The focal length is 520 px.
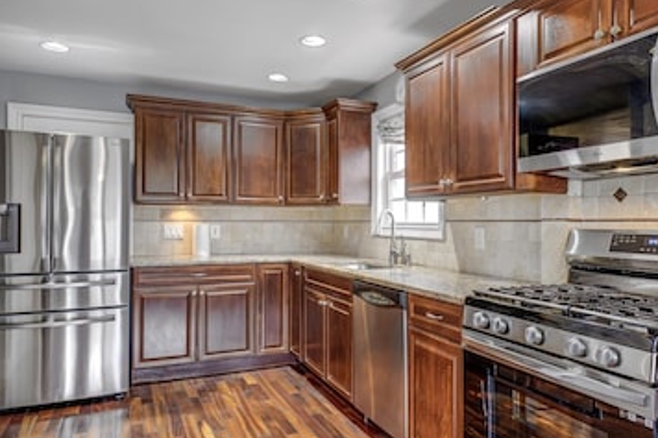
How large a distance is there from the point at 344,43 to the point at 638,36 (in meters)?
2.06

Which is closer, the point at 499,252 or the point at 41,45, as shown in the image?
the point at 499,252

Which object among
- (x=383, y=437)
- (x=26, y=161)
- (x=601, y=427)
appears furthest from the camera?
(x=26, y=161)

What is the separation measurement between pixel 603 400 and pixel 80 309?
10.4 feet

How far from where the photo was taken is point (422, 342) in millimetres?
2439

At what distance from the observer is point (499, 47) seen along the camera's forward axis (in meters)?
2.41

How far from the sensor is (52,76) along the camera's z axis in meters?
4.28

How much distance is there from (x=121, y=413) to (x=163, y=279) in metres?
0.99

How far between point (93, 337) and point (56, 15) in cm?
200

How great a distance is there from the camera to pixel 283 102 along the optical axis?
508 cm

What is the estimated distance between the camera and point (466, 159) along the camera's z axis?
8.54 feet

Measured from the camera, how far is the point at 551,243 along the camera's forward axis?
2501 millimetres

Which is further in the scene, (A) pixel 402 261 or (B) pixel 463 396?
(A) pixel 402 261

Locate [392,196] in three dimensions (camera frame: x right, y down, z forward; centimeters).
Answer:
(53, -17, 420)

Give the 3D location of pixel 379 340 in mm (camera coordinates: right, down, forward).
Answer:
(283, 670, 2809)

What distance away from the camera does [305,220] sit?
514 cm

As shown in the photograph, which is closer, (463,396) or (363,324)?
(463,396)

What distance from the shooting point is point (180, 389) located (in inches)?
150

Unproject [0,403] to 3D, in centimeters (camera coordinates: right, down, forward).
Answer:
(-205, 117, 332)

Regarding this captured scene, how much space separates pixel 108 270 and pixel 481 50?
2730 mm

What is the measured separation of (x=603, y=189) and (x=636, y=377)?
1.18 m

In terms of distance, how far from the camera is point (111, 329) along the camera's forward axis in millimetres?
3588

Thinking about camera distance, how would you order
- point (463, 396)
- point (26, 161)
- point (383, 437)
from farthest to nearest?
1. point (26, 161)
2. point (383, 437)
3. point (463, 396)
